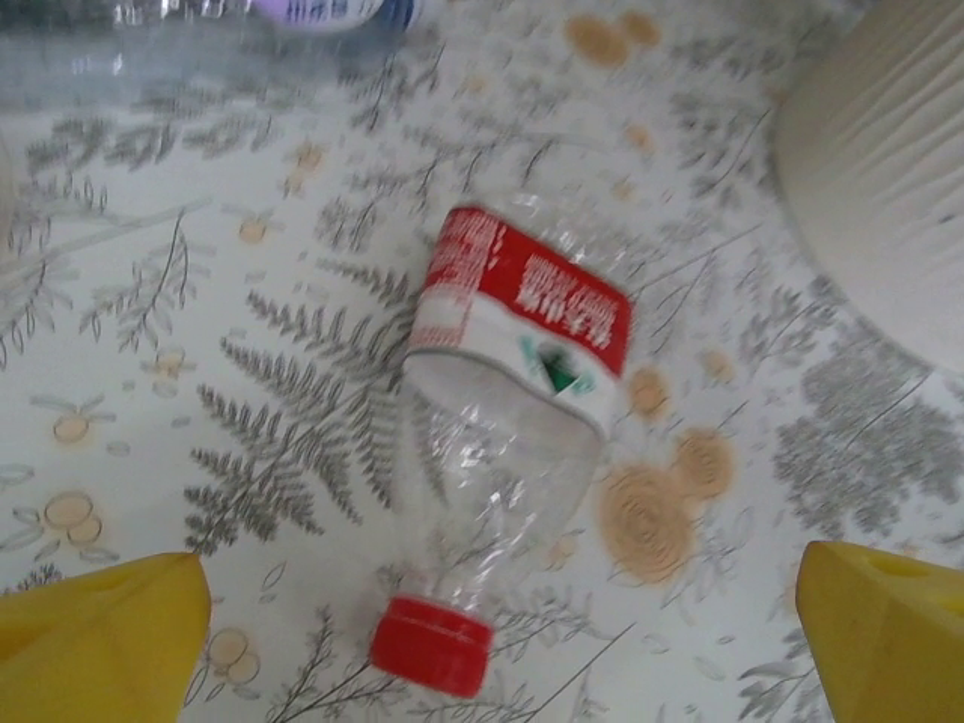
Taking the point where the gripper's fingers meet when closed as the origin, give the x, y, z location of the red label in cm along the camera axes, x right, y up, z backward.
-0.2, 7.1, -11.0

